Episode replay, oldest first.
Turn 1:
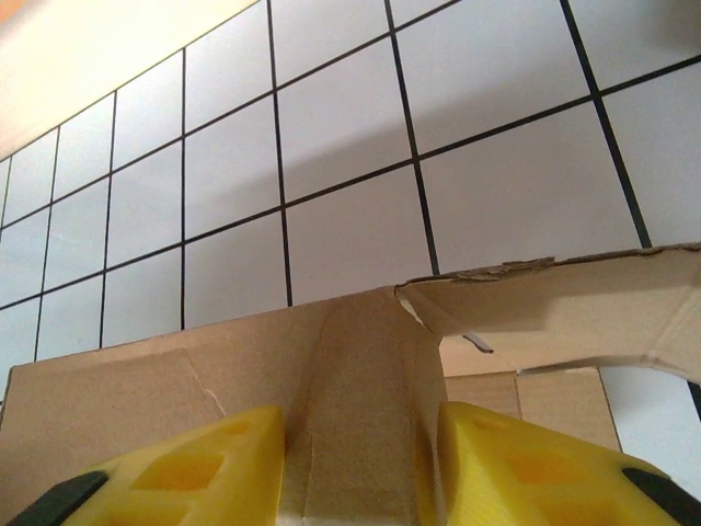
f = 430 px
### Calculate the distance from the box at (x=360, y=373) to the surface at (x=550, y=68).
My estimate is 22.6 cm.

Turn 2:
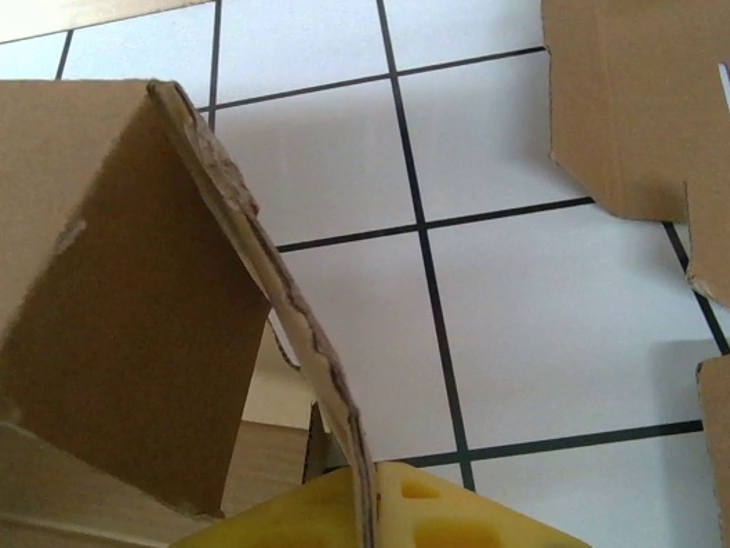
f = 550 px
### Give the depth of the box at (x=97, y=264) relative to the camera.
That's 6.6 cm.

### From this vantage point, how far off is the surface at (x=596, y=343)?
It's 20.5 cm away.

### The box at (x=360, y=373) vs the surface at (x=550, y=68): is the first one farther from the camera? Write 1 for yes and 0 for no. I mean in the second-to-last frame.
0

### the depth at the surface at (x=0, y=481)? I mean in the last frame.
About 19.6 cm.

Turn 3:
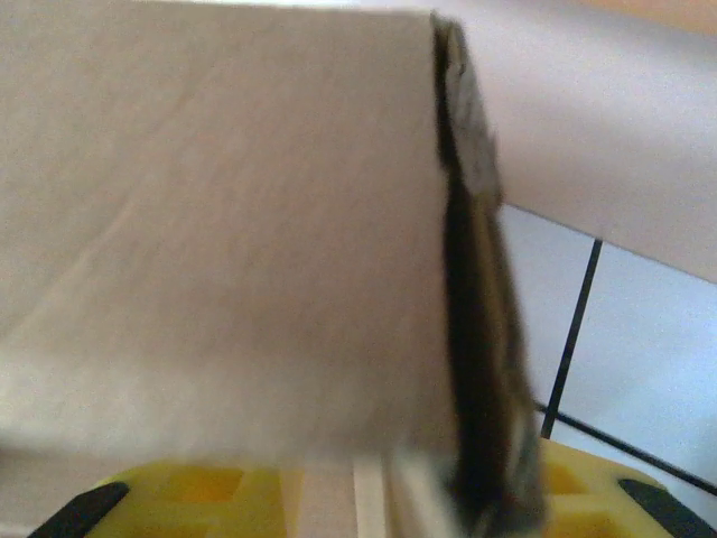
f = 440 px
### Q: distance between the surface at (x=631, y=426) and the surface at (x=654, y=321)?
Somewhere around 5.4 cm.

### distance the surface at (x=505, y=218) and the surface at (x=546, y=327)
6.3 cm

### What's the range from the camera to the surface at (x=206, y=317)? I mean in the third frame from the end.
The depth is 31.8 cm.

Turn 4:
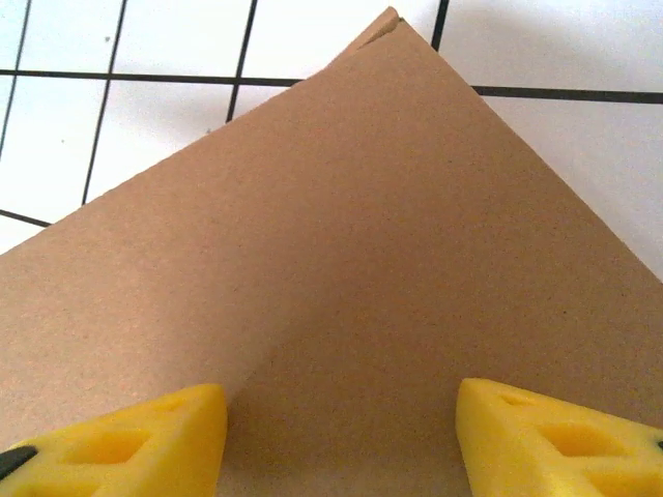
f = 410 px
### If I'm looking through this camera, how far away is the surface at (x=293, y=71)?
19.9 cm from the camera.

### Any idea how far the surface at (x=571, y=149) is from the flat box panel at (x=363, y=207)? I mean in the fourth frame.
Close to 9.5 cm.

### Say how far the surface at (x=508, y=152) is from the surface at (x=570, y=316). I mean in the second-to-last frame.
The distance is about 8.2 cm.

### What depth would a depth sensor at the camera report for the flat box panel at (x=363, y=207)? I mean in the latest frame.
Close to 10.6 cm.

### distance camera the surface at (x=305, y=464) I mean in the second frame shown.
It's about 19.4 cm away.

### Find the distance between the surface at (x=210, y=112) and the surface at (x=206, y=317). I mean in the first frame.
approx 17.6 cm

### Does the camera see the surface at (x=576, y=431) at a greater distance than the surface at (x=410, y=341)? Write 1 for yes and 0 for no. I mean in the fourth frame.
0

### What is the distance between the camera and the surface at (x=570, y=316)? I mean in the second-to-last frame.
20.0 cm from the camera.

